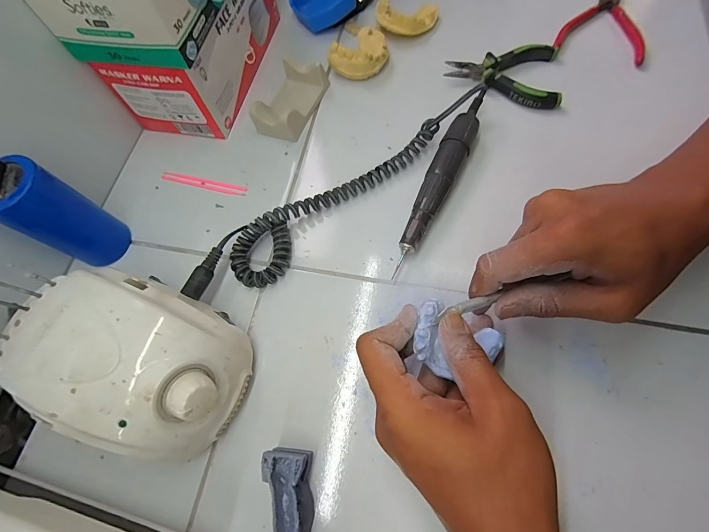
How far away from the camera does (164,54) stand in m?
0.276

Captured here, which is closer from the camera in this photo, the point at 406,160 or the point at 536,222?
the point at 536,222

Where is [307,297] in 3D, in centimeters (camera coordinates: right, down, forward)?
(-4.1, 2.8, 29.9)

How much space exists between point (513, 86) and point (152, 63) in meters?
0.332

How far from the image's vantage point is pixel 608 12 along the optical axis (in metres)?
0.372

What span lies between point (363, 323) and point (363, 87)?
262mm

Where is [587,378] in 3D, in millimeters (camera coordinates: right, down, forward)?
(172, 83, 253)

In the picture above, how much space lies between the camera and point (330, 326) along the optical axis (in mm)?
288

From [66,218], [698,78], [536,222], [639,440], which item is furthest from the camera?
[698,78]

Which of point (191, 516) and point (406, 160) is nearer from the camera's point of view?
point (191, 516)

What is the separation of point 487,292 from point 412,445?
11.1cm

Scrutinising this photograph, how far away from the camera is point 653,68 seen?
0.345 m

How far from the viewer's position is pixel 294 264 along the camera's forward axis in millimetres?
312

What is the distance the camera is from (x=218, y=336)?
0.803 ft

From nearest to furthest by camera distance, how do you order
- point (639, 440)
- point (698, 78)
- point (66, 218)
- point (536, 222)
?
point (536, 222)
point (639, 440)
point (66, 218)
point (698, 78)

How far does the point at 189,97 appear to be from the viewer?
318 millimetres

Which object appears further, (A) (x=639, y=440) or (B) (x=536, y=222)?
(A) (x=639, y=440)

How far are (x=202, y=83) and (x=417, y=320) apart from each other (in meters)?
0.288

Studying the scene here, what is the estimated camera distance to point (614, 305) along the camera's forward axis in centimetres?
20.2

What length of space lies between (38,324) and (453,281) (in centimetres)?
29.6

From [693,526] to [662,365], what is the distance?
0.326 ft

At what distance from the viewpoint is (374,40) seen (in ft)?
1.238

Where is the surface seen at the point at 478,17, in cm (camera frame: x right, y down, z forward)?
(16.6, -33.2, 46.1)
